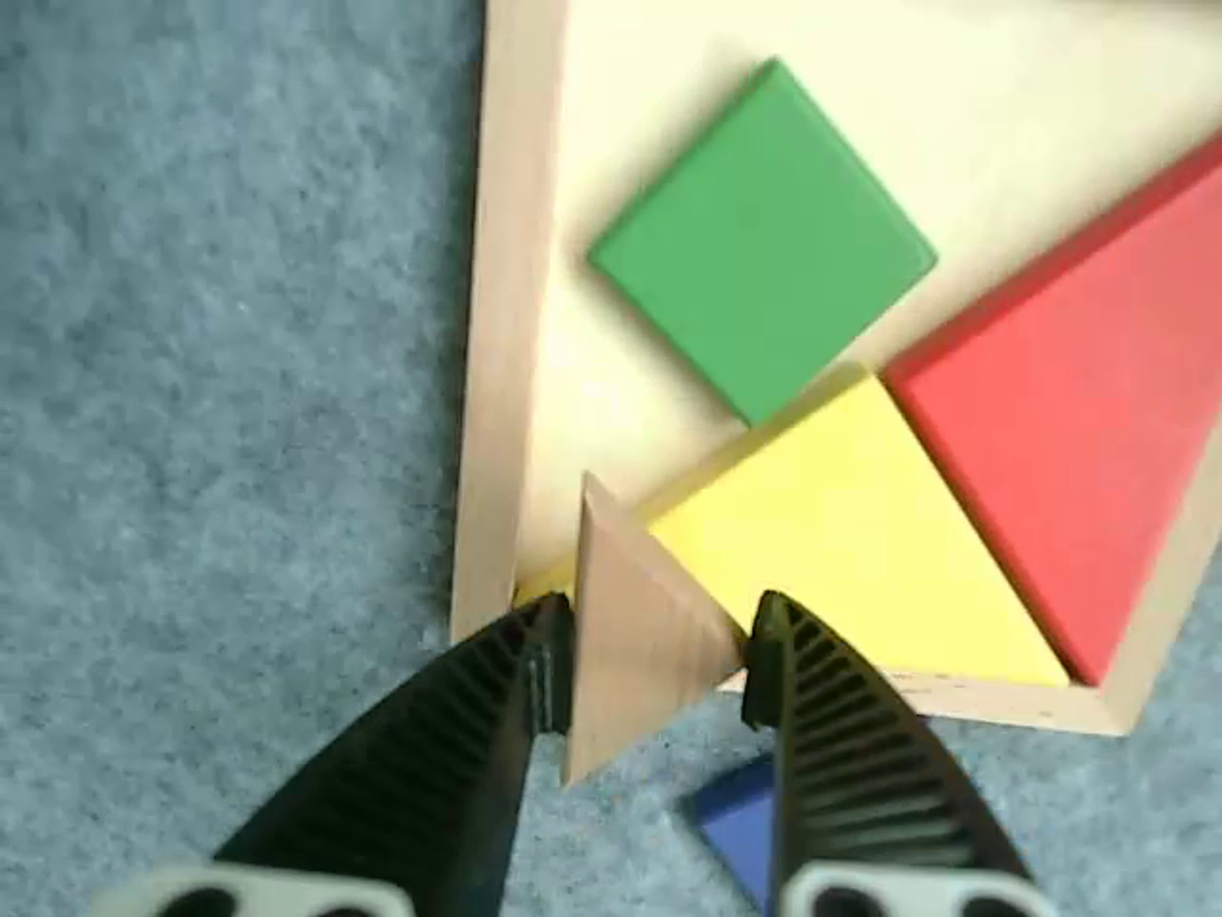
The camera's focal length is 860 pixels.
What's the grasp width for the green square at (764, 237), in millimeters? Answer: 35 millimeters
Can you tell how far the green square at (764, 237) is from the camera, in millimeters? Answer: 118 millimeters from the camera.
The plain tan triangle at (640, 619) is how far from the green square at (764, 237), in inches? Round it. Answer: That's roughly 2 inches.
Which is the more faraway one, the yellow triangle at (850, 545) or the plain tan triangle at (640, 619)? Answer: The yellow triangle is the farther one.
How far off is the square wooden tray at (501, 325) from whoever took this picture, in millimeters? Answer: 124 millimeters from the camera.
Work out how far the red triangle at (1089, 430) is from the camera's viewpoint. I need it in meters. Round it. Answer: About 0.13 meters from the camera.
